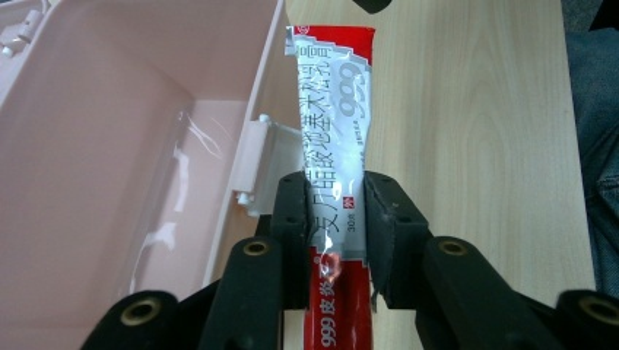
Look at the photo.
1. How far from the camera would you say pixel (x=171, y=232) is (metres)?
0.271 metres
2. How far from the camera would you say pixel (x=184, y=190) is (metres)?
0.283 metres
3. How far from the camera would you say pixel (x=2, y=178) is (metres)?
0.183 metres
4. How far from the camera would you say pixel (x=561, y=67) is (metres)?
0.251 metres
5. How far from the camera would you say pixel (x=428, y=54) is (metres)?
0.280 metres
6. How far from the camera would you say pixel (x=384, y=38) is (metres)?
0.295 metres
